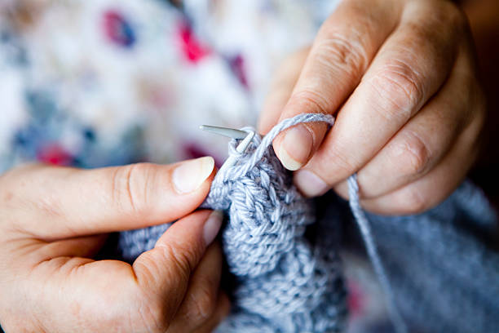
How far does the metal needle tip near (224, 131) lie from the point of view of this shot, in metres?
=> 0.146
